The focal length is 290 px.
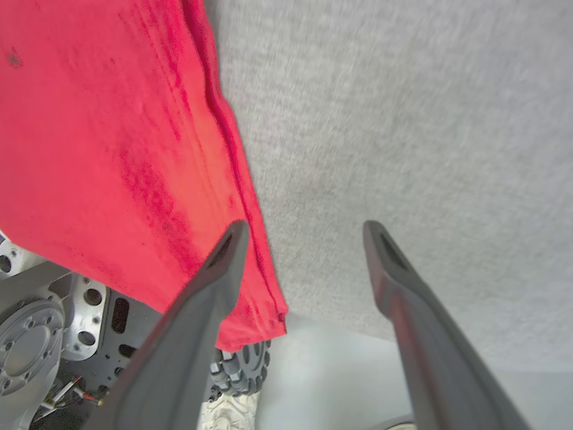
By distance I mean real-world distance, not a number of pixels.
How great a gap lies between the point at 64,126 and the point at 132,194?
43 mm

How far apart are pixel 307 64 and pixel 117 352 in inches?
18.53

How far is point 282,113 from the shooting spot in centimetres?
12.5

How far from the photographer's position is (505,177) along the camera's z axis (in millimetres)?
125

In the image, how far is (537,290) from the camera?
144 mm

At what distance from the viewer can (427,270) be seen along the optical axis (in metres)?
0.146

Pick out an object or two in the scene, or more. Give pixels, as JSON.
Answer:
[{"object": "wheel", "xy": [242, 364]}]

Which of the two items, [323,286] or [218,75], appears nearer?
[218,75]

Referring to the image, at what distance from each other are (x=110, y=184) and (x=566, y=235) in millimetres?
226

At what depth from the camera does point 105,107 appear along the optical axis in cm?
13.2

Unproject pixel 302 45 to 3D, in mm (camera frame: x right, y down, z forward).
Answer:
(6, -68, 117)

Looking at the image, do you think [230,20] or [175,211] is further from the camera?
[175,211]

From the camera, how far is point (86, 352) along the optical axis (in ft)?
1.369

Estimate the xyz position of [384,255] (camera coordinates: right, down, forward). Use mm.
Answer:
(29, 12, 86)

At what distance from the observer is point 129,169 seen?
0.141 meters

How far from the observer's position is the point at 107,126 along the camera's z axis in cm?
13.5

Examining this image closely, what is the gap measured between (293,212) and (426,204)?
0.204 ft

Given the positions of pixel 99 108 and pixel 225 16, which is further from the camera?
pixel 99 108
